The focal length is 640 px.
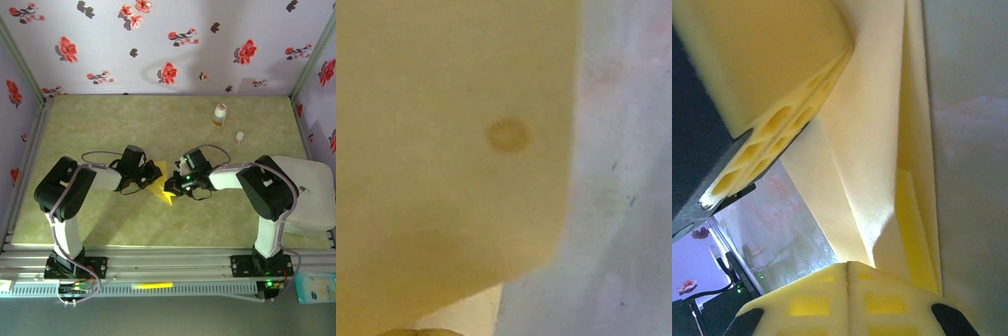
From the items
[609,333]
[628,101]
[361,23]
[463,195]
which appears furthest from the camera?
[609,333]

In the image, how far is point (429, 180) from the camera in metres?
0.089

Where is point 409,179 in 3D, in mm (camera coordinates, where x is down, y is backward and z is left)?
(2, -85, 13)

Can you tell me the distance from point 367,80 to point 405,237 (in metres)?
0.024

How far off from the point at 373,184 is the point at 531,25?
3.8 centimetres

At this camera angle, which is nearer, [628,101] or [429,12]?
[429,12]

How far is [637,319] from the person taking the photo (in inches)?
7.02

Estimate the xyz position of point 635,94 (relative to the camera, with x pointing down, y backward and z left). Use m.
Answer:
(-0.016, -0.143, -0.028)

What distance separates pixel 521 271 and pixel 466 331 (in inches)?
0.66

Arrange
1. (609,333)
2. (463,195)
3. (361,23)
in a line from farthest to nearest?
1. (609,333)
2. (463,195)
3. (361,23)

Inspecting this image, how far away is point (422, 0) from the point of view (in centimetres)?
7.9

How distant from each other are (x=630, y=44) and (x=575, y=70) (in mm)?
24

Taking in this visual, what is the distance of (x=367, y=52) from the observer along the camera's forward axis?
0.074 m

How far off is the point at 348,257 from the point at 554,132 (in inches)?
1.89

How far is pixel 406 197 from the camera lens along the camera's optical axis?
8.6 cm

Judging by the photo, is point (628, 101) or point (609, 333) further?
point (609, 333)

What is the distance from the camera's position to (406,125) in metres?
0.082

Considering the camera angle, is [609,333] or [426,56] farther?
[609,333]

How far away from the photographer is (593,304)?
0.497ft

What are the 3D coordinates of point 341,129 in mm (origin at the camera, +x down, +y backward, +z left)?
(-5, -74, 19)

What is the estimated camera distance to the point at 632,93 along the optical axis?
0.464ft

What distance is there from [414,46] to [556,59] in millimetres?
35

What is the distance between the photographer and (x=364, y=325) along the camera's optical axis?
0.086 metres
